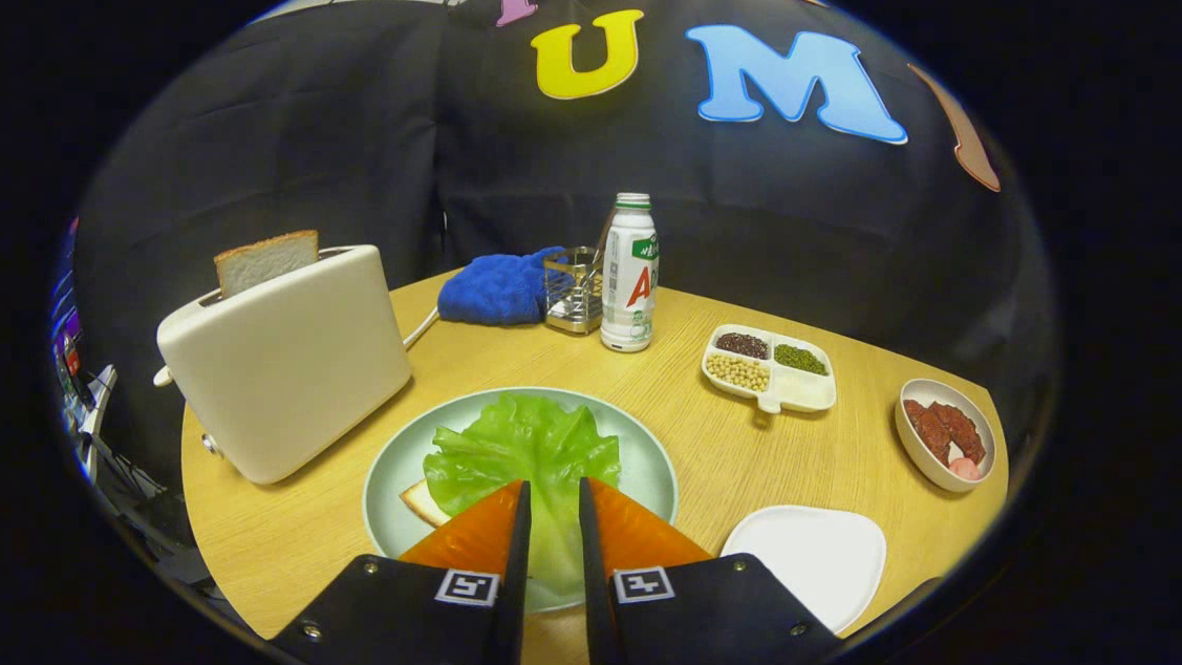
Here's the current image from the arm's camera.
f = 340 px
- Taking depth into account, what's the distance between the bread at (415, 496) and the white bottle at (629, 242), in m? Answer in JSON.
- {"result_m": 0.329}
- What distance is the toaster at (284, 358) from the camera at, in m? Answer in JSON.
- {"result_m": 0.193}
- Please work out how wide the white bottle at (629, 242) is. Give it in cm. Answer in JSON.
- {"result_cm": 6.0}
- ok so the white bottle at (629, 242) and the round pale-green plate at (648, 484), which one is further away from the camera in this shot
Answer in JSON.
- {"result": "white bottle"}
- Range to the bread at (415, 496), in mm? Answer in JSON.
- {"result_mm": 181}
